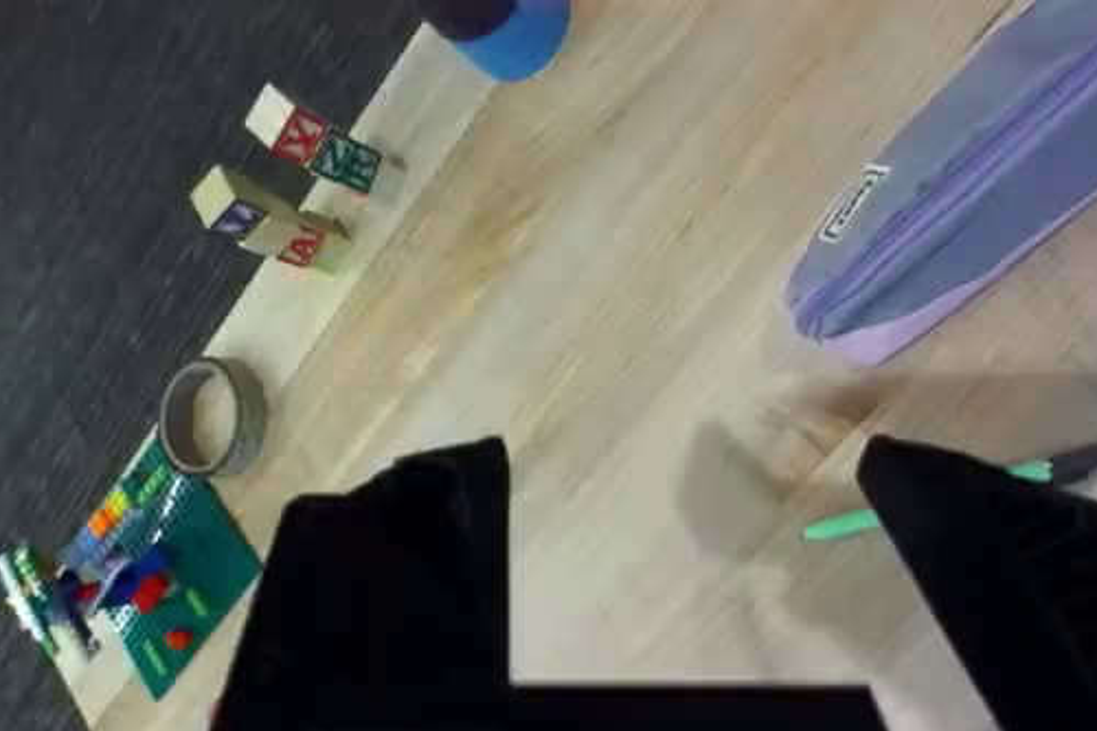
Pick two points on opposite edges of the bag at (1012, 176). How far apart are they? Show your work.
True size ≈ 7.9 cm
Edges: (942, 89), (1054, 227)
Size in pixels = √((1054 − 942)² + (227 − 89)²) = 178 px
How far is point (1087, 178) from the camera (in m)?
0.339
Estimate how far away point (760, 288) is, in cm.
44.6
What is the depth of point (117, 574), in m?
0.624
